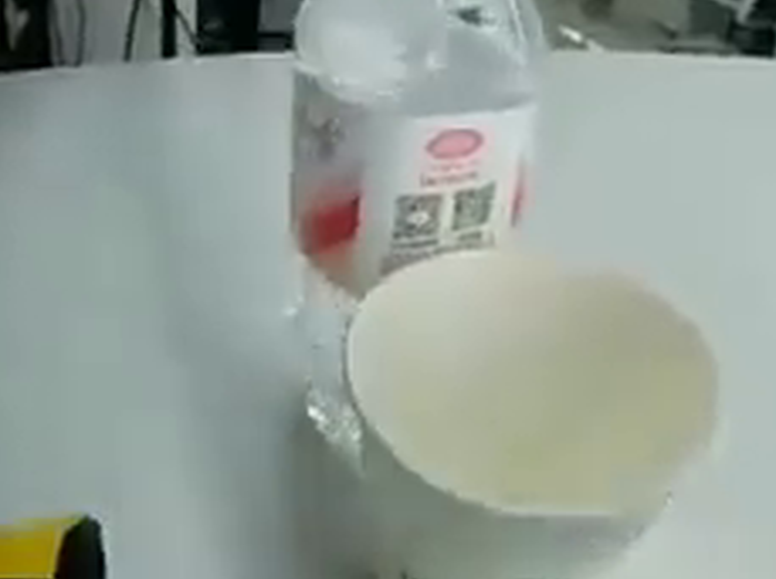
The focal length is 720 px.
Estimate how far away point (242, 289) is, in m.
0.281
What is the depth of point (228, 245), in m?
0.307
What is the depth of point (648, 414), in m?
0.126
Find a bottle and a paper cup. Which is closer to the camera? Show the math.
Bottle: pixel (418, 28), depth ≈ 15.3 cm
Paper cup: pixel (533, 394), depth ≈ 13.0 cm
Comparison: 13.0 < 15.3
Answer: paper cup
